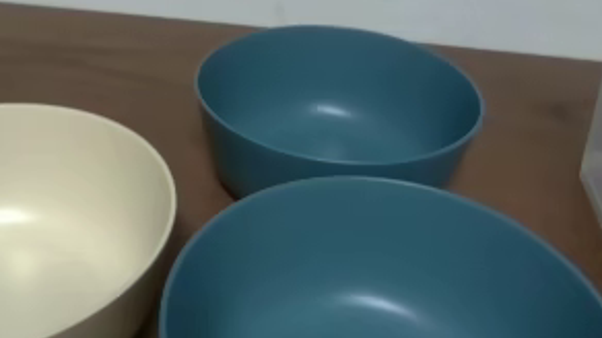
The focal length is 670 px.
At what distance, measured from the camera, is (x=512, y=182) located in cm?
44.1

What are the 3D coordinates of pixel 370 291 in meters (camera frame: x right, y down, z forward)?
(0.033, 0.059, 0.331)

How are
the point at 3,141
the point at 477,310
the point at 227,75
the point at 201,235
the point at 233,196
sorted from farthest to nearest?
1. the point at 227,75
2. the point at 233,196
3. the point at 3,141
4. the point at 477,310
5. the point at 201,235

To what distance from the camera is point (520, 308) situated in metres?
0.296

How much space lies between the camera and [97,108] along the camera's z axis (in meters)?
0.470

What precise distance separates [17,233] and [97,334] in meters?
0.133

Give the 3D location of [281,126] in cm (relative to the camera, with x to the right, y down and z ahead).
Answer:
(-1.5, -3.0, 46.8)

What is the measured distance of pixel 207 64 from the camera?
0.408m

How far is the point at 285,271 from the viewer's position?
0.319 meters

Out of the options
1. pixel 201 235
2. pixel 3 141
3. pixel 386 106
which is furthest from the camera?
pixel 386 106

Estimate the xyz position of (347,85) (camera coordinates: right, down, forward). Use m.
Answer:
(0.032, -0.059, 0.473)

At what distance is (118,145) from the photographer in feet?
1.086

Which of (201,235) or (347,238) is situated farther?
(347,238)

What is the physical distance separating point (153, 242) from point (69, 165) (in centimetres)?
7.6

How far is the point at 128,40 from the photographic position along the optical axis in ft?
1.865

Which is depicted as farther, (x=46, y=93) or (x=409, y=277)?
(x=46, y=93)

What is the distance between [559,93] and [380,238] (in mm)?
299

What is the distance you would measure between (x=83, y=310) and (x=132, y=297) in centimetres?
7.5

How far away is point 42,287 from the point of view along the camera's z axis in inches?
12.84

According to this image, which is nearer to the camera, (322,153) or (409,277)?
(409,277)

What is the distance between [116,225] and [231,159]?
70 millimetres

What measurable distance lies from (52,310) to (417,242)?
6.95 inches

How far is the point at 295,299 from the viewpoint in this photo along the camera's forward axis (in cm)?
32.2
